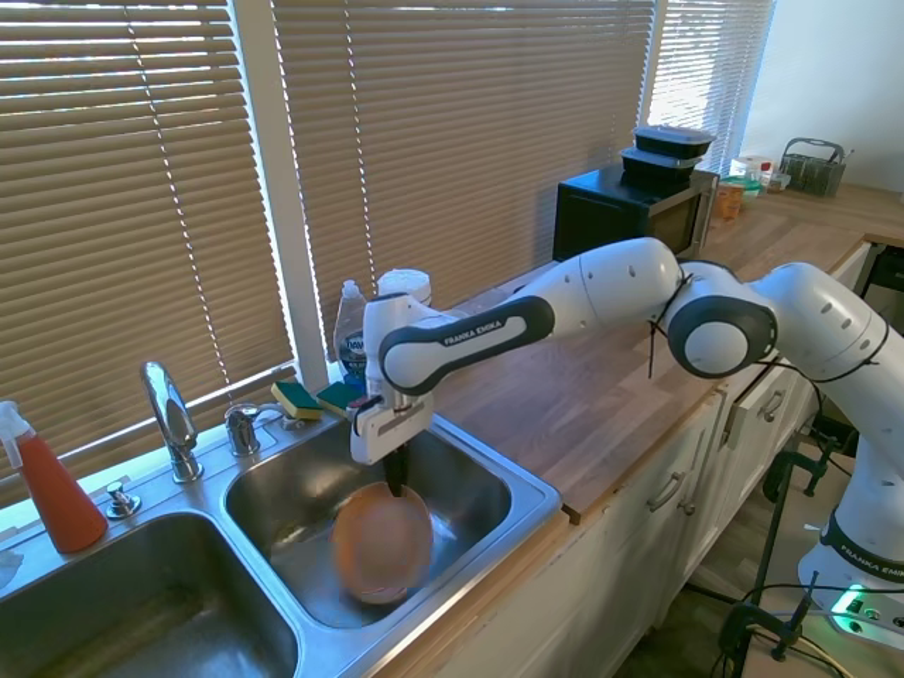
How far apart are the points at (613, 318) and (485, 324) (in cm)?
17.4
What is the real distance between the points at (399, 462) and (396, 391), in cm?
14.2
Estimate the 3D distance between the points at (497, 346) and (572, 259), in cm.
16.1
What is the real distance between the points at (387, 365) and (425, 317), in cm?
12.3
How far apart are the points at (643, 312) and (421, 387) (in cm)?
32.2
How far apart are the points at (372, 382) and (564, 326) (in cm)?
33.0
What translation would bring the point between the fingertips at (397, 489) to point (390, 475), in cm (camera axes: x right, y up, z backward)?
-1.0, 2.9, 1.9
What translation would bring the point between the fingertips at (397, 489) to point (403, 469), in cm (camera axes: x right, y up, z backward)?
1.1, 3.7, 0.9
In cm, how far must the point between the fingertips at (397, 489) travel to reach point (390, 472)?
4.2
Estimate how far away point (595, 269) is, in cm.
74.5
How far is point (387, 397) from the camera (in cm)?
91.1
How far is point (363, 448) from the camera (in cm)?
87.9
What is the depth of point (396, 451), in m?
0.962
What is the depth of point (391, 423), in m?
0.935
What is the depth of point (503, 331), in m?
0.756
